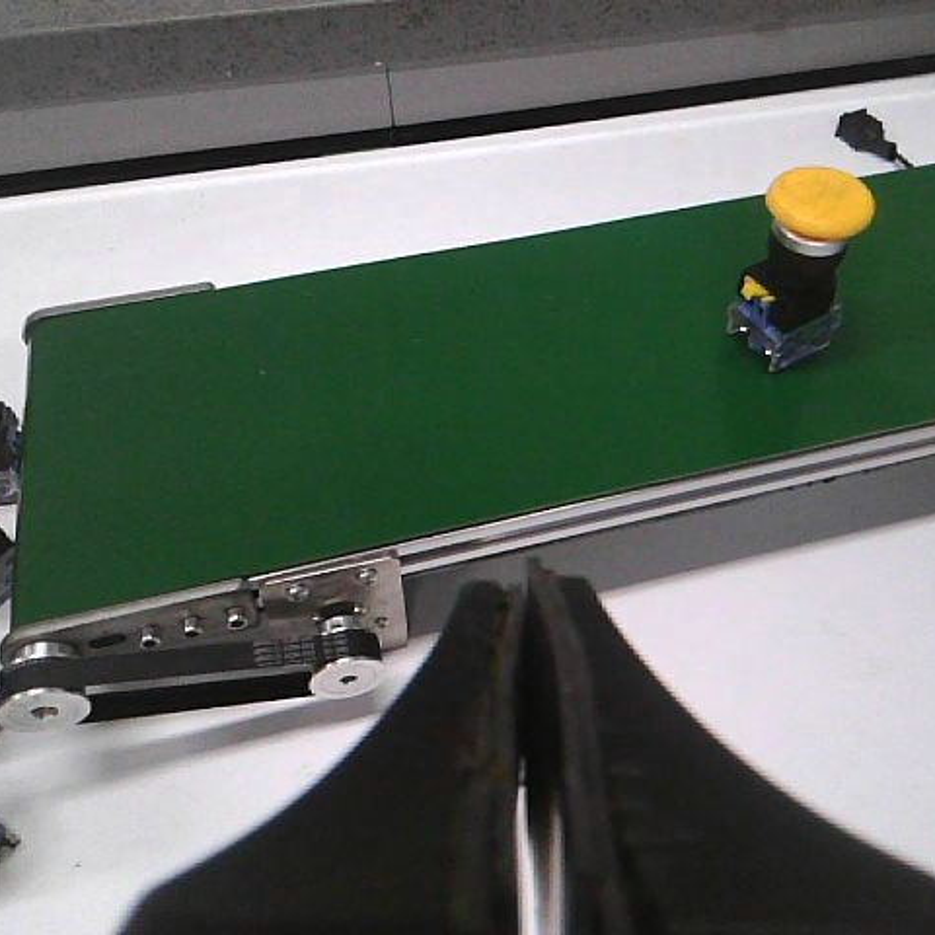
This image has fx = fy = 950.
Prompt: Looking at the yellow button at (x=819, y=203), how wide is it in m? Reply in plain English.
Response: Something like 0.037 metres.

